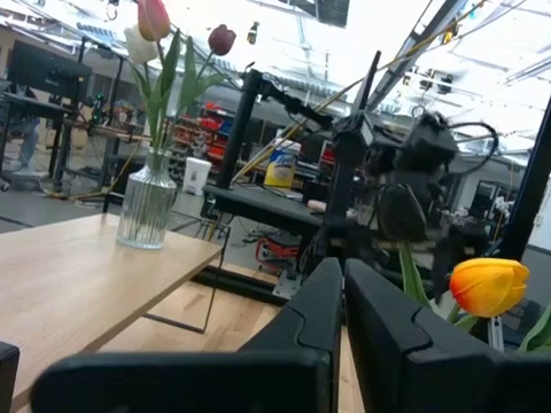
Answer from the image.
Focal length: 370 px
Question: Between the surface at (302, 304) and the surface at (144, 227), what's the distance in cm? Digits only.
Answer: 47

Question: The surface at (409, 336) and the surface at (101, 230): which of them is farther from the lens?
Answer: surface at (101, 230)

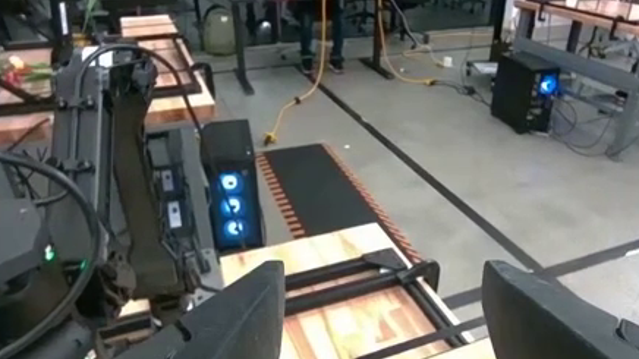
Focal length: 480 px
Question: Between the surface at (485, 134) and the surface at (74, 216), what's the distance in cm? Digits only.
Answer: 327

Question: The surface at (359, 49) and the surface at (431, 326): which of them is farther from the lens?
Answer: surface at (359, 49)

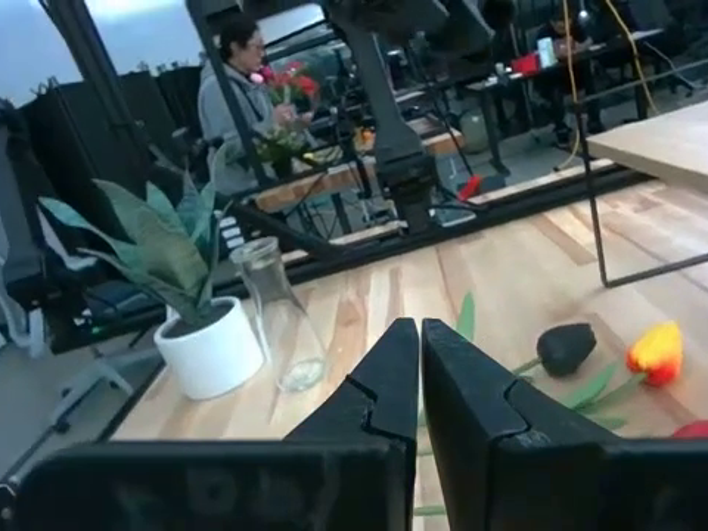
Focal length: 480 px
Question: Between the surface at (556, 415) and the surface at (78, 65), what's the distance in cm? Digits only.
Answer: 77

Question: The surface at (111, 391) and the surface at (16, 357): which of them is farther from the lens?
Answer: surface at (16, 357)

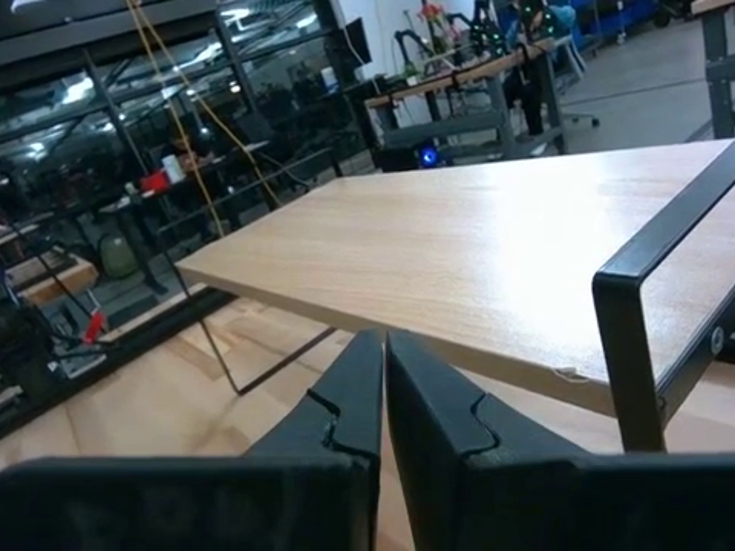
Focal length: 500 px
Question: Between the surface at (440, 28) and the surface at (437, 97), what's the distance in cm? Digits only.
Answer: 45

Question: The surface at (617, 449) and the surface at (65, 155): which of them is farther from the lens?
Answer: surface at (65, 155)

